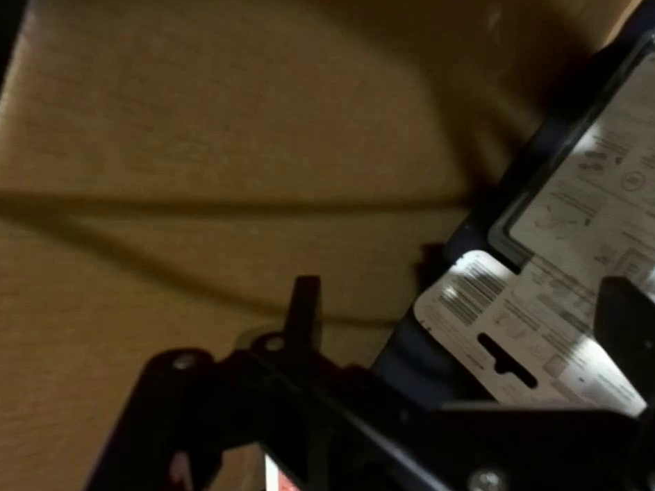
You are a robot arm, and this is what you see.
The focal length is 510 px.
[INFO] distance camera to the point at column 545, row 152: 25.9 centimetres.
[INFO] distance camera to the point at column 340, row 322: 27.1 centimetres.
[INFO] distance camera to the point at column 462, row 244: 27.7 centimetres.
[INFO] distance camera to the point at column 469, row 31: 20.9 centimetres.
